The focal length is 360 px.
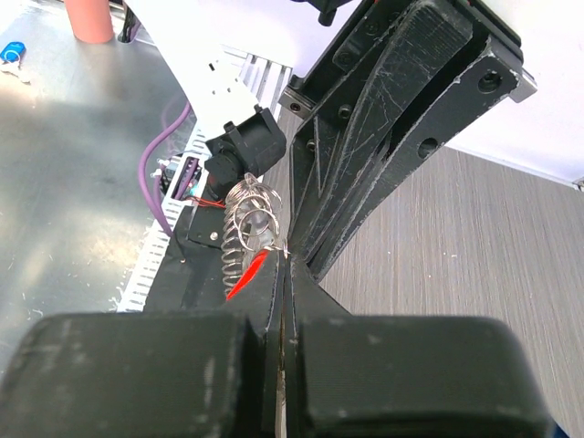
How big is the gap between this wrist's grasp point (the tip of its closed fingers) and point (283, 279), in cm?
3.9

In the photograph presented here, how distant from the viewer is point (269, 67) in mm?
683

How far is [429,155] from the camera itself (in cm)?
15.1

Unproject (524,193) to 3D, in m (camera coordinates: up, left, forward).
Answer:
(0.048, -0.452, 0.693)

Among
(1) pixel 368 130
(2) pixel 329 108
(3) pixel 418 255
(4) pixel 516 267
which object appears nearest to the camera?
(1) pixel 368 130

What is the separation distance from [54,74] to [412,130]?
2.009 feet

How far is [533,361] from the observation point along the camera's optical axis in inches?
20.50

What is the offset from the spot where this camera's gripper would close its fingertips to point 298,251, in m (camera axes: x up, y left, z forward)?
(0.004, -0.005, 0.006)

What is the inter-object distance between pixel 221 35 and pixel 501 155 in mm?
638

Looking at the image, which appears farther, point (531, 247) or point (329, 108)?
point (531, 247)

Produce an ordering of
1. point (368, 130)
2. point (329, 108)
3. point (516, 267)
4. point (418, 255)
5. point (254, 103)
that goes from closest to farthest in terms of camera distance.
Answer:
point (368, 130), point (329, 108), point (254, 103), point (418, 255), point (516, 267)

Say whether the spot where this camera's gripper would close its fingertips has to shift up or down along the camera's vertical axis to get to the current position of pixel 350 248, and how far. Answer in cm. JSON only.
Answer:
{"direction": "down", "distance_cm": 2.7}

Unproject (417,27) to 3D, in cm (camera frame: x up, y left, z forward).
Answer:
(6.6, -4.3, 12.2)

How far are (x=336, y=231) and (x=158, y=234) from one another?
372mm

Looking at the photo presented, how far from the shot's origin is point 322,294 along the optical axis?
0.096 metres

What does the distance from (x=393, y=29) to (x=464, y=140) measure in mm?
704

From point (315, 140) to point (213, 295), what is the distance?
326 millimetres

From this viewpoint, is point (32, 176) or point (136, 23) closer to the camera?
point (32, 176)

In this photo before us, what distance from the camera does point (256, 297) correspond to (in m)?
0.093

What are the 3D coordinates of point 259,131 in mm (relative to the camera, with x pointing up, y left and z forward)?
(100, 39, 414)

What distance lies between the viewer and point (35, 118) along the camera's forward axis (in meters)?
0.505

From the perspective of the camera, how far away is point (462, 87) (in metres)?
0.133

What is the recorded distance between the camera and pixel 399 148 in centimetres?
14.8

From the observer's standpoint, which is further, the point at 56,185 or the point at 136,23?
the point at 136,23

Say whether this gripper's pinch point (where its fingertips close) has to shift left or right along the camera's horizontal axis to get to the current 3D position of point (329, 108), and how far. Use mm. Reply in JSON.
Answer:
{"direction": "right", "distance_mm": 20}

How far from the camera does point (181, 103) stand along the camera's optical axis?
584 mm

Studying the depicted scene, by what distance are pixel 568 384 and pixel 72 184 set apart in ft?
2.473
